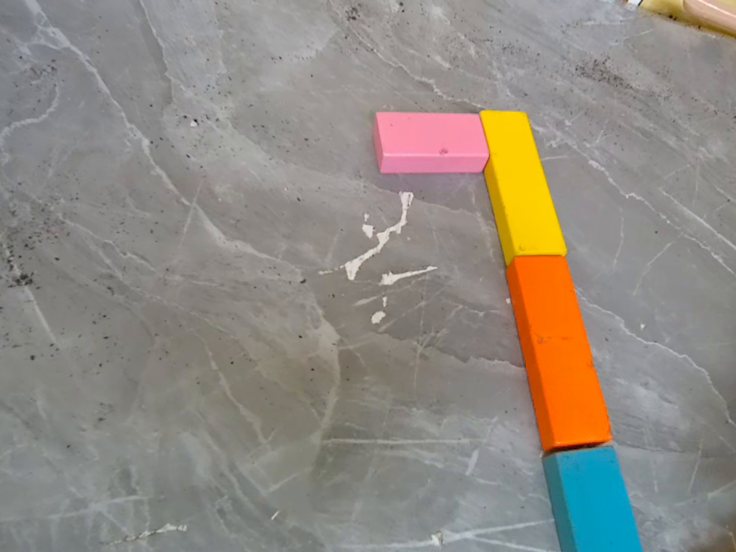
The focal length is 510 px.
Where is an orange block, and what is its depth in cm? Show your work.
Pixel: (573, 423)
Opposite edges: (537, 255), (578, 447)
Span in the image = √((578 − 537)² + (447 − 255)²) = 196 px
True span ≈ 9.0 cm
Distance = focal length × true span ÷ span in the image = 510 × 9.0 ÷ 196 = 23.4 cm
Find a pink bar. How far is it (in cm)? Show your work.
Pixel: (421, 142)
Opposite edges: (375, 142), (486, 142)
Span in the image = 486 − 375 = 111 px
True span ≈ 6.2 cm
Distance = focal length × true span ÷ span in the image = 510 × 6.2 ÷ 111 = 28.5 cm
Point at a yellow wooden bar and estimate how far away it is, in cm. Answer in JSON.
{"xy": [527, 224], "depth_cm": 26.6}
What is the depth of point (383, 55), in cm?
31.5
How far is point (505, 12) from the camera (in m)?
0.360
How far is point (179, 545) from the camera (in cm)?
18.6
